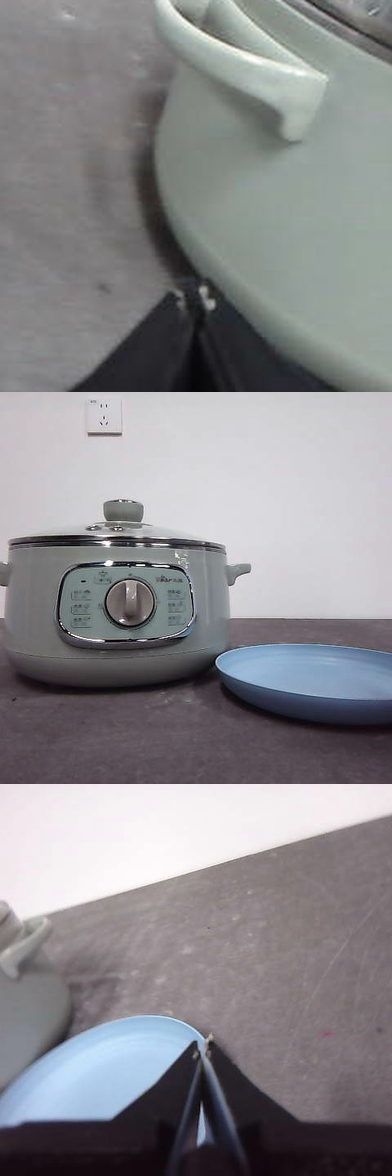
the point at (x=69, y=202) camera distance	34.9 centimetres.
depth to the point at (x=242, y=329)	11.1 centimetres.
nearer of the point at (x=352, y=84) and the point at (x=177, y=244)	The point at (x=352, y=84).
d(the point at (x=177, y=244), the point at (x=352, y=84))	14.2 centimetres.
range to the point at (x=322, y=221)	24.6 centimetres.
